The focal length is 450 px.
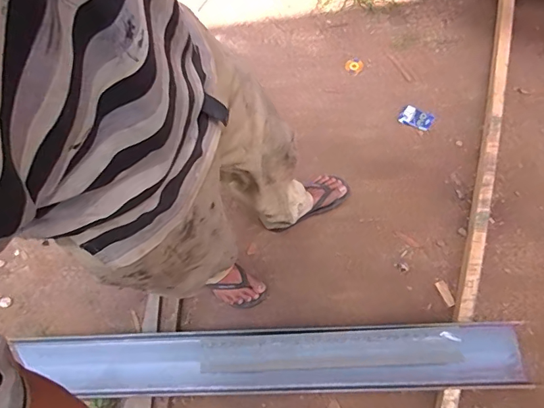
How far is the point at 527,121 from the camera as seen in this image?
1435 millimetres

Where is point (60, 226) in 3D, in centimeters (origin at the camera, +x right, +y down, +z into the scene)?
(-20.7, 2.2, 44.0)

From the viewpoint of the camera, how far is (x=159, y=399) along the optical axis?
1183 millimetres

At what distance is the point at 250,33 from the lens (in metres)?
1.651

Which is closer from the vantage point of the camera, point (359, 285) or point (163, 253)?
point (163, 253)

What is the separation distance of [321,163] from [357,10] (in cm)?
63.8

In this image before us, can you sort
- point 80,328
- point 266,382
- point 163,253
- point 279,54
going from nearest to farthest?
point 163,253 → point 266,382 → point 80,328 → point 279,54

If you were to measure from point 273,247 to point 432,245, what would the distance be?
464 millimetres

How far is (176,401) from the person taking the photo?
3.971 feet

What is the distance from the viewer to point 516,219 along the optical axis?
132.0cm

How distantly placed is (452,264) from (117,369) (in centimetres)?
95.3

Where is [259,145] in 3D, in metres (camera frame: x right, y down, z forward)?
(-0.022, -0.103, 0.796)

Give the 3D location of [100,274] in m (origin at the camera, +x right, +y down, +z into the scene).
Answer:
(-0.217, 0.089, 0.567)

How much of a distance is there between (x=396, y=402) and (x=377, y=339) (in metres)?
0.295

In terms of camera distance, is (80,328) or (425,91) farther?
(425,91)

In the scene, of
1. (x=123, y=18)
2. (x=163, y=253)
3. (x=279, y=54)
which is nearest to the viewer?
(x=123, y=18)

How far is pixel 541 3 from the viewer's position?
64.74 inches

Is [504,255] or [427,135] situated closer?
[504,255]

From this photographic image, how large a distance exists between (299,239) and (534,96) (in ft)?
2.989

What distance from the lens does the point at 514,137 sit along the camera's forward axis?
1.431 metres

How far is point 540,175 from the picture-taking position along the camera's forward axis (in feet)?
4.514

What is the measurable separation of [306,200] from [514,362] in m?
0.653

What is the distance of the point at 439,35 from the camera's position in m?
1.599
